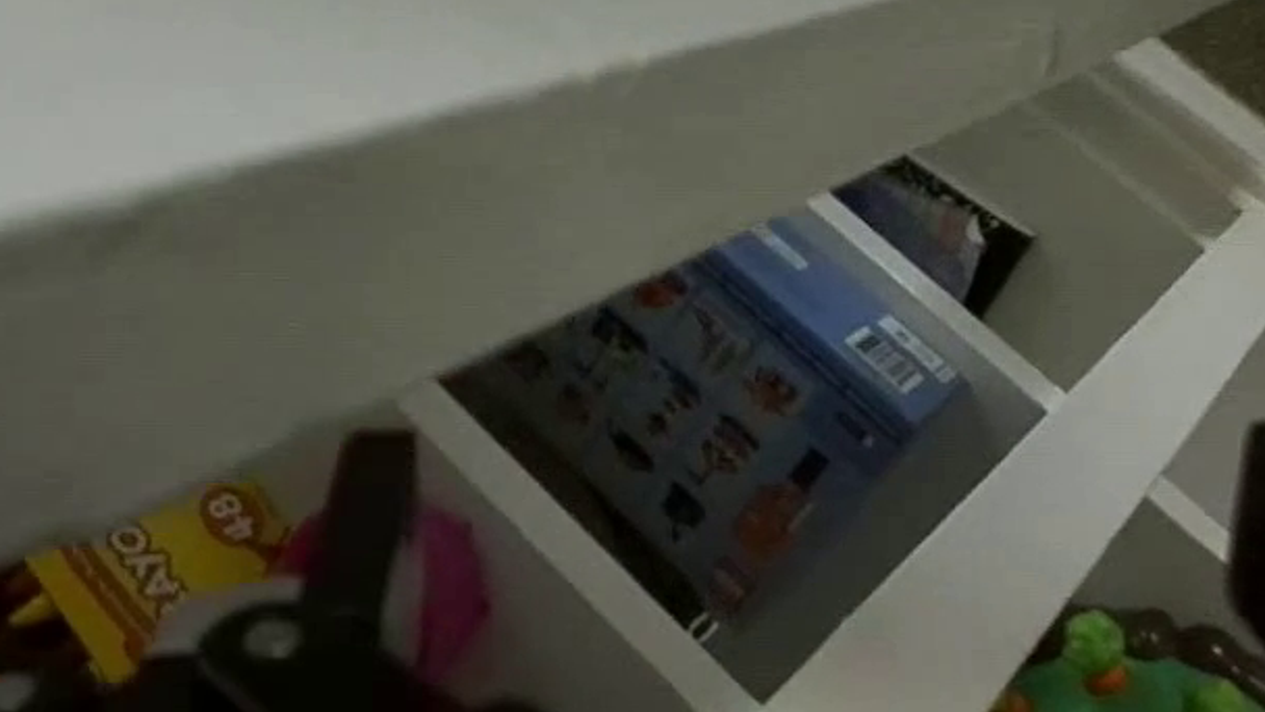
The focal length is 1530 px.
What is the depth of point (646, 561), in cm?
70.5
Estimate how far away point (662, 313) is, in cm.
67.1
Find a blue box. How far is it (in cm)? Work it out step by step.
Pixel: (737, 388)
Edges: (608, 502), (847, 267)
Size in the image = √((847 − 608)² + (502 − 267)²) = 335 px
Physical size ≈ 15.6 cm
Distance from the camera = focal length × physical size / size in the image = 1530 × 15.6 / 335 = 71.2 cm
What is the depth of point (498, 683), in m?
0.444
